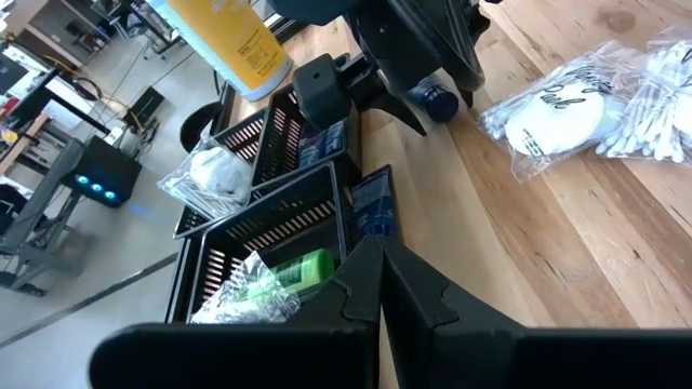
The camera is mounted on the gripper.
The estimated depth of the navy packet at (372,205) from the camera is 29 cm.
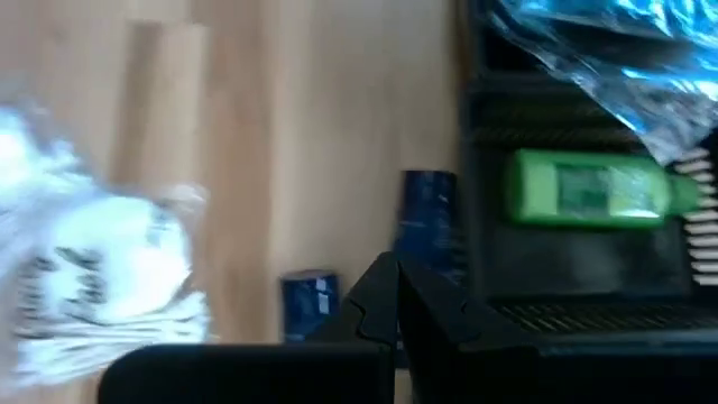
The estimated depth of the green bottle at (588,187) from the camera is 18 cm.
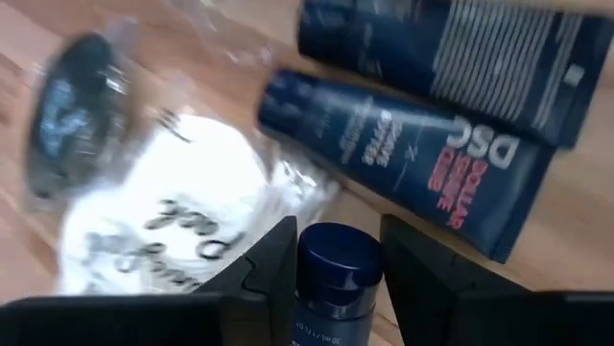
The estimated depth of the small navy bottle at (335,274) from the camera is 9 cm.
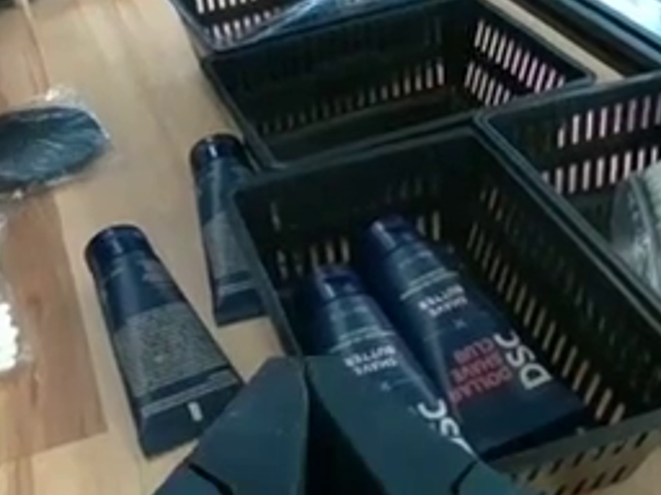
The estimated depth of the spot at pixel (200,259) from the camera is 38 cm.
